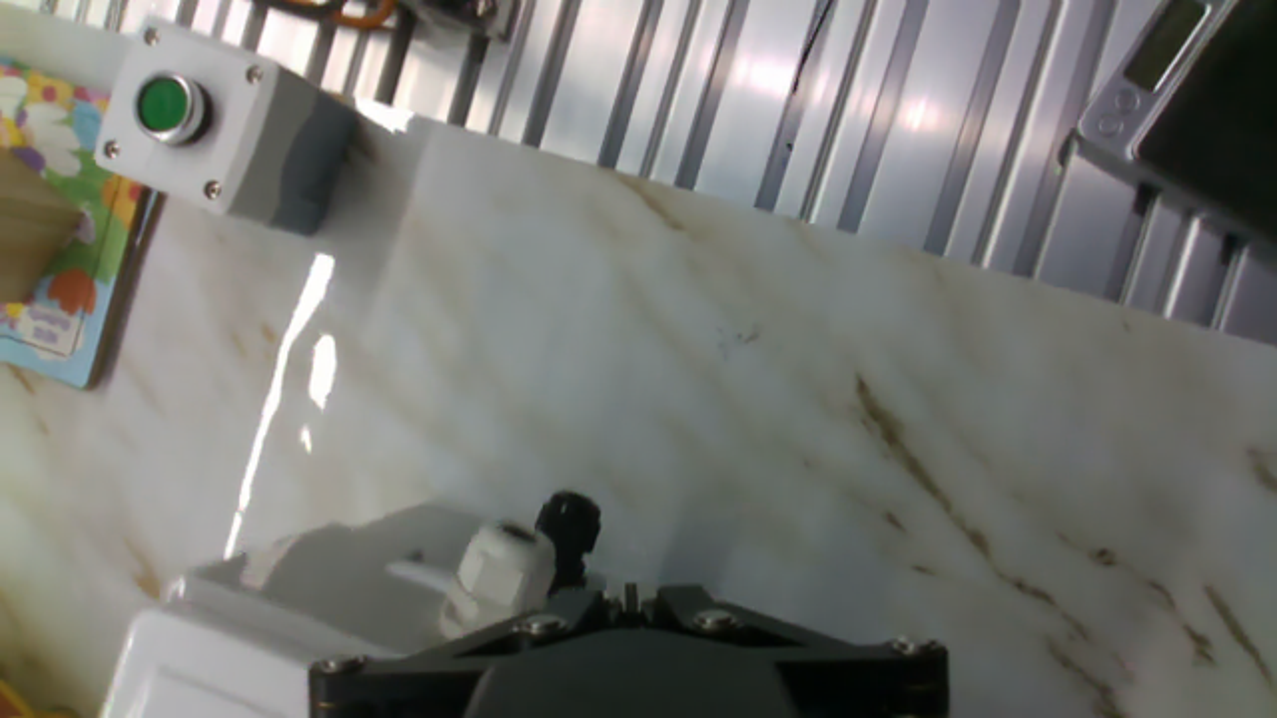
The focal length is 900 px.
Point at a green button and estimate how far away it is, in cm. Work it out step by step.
Pixel: (162, 98)
Edge pixels: (164, 78), (164, 130)
Apparent size = 130 - 78 = 52 px
Physical size: about 2.2 cm
Distance from the camera = focal length * physical size / apparent size = 900 * 2.2 / 52 = 38.1 cm
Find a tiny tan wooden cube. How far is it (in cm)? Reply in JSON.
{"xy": [36, 212], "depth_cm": 44.7}
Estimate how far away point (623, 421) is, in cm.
43.6
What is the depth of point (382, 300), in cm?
45.8
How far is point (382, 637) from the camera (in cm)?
26.5
